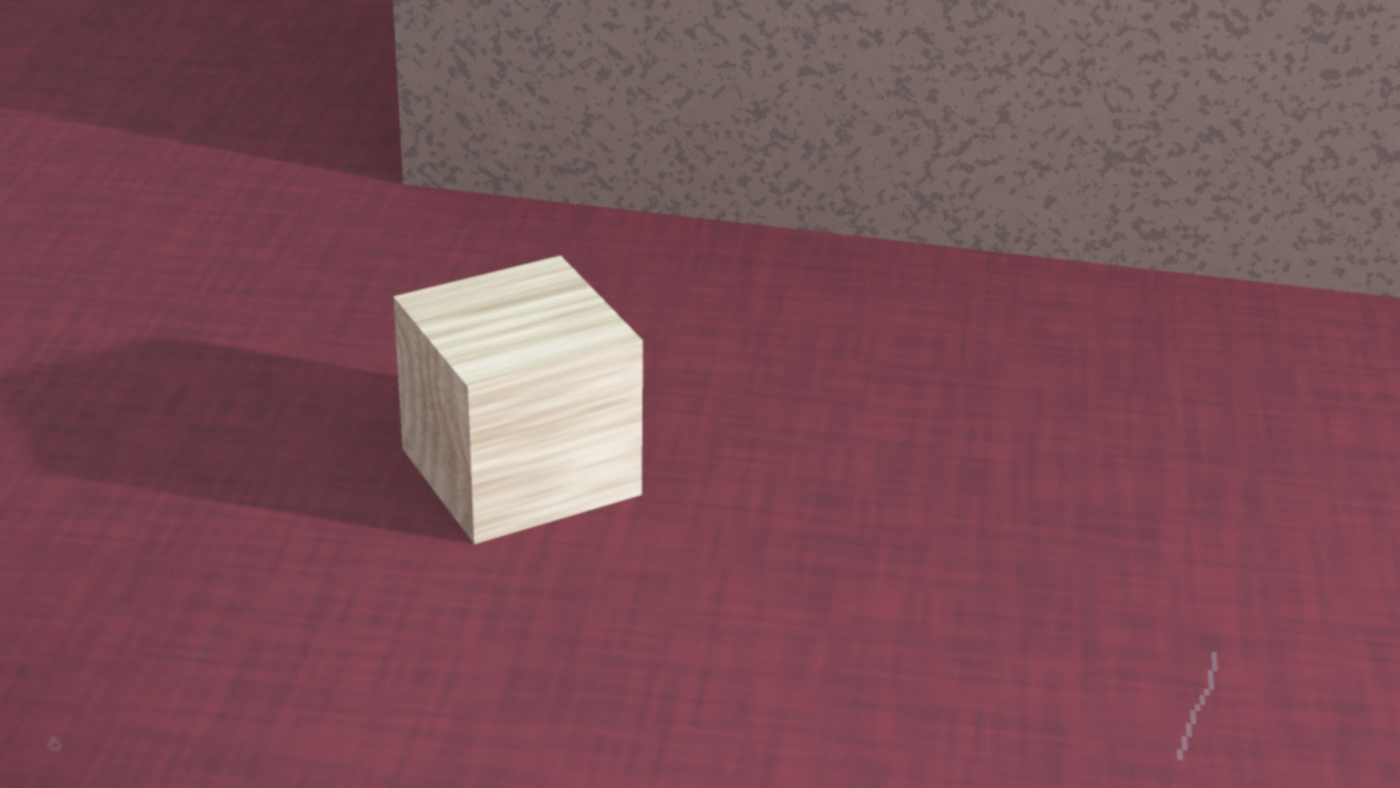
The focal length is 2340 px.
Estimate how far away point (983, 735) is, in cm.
29.2
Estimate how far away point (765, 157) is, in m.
0.394
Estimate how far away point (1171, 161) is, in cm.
38.0
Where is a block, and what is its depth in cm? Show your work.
Pixel: (519, 397)
Endpoints: (492, 272), (553, 520)
Size in pixels = √((553 - 492)² + (520 - 272)²) = 255 px
Physical size ≈ 3.7 cm
Distance from the camera = focal length · physical size / size in pixels = 2340 · 3.7 / 255 = 34.0 cm
